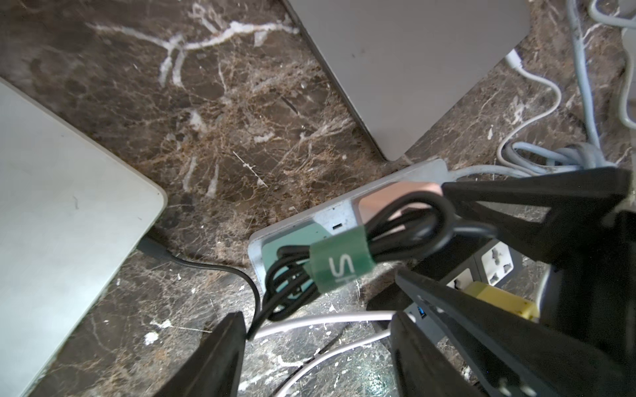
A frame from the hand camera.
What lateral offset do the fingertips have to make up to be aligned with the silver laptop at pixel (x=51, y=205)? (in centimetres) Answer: 15.1 centimetres to the left
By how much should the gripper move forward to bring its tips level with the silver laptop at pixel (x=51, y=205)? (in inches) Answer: about 1.9 inches
